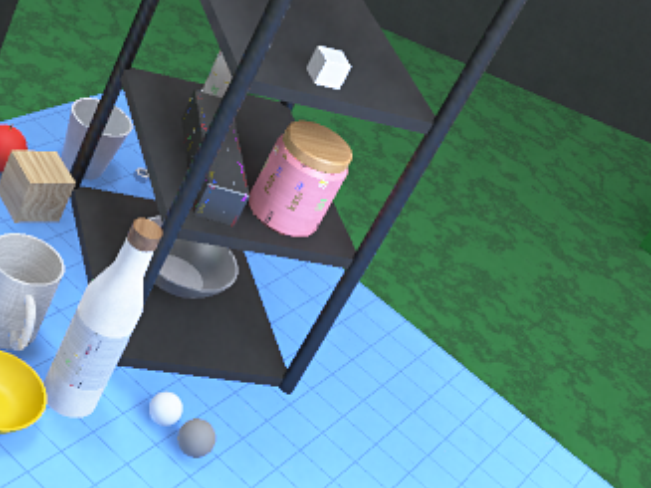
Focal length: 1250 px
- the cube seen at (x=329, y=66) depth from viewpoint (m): 1.21
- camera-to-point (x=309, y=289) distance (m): 1.65
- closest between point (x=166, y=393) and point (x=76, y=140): point (x=166, y=393)
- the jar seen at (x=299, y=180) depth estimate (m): 1.30
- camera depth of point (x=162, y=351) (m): 1.40
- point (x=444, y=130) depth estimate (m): 1.27
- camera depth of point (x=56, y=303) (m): 1.40
